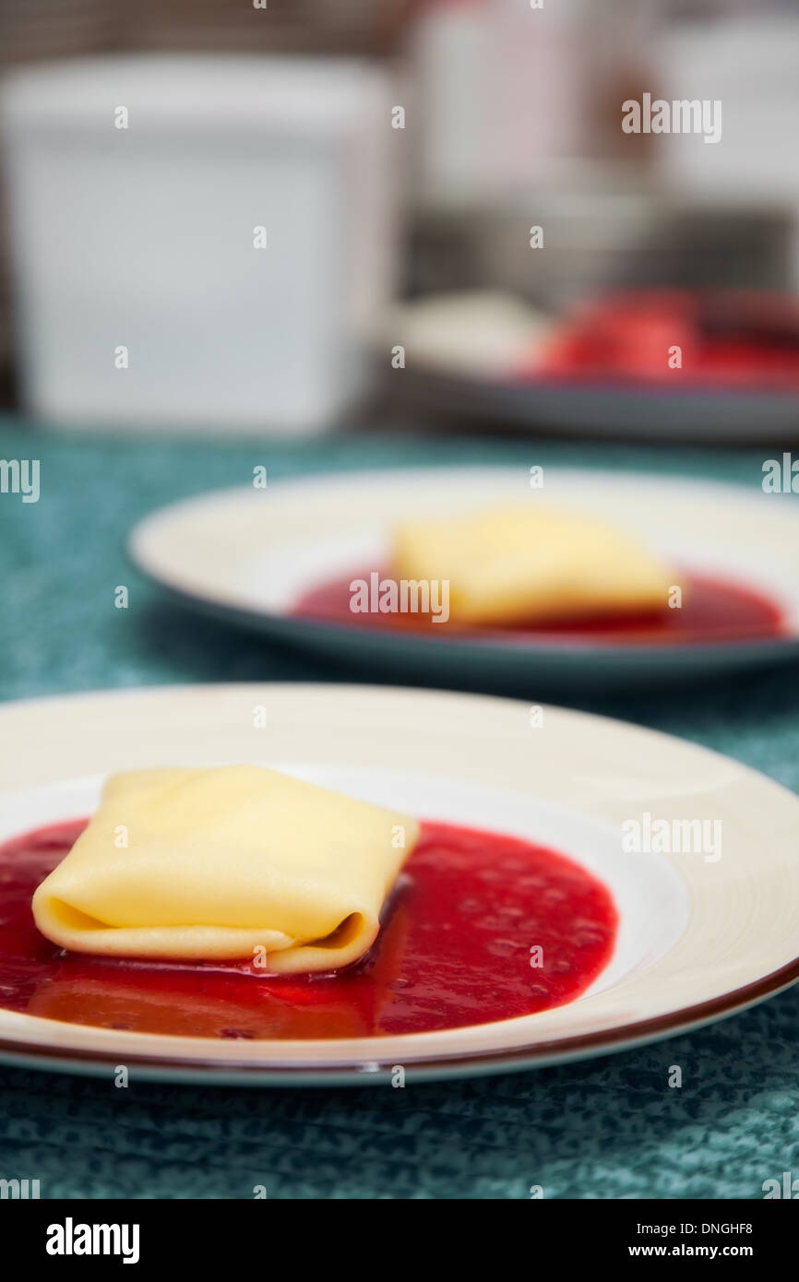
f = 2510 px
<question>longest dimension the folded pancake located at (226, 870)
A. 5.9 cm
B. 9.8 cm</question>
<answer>B. 9.8 cm</answer>
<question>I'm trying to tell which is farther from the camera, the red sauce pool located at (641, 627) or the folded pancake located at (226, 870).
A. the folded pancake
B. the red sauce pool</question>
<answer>B. the red sauce pool</answer>
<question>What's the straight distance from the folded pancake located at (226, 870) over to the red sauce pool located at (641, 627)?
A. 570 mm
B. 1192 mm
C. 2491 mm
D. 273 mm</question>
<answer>D. 273 mm</answer>
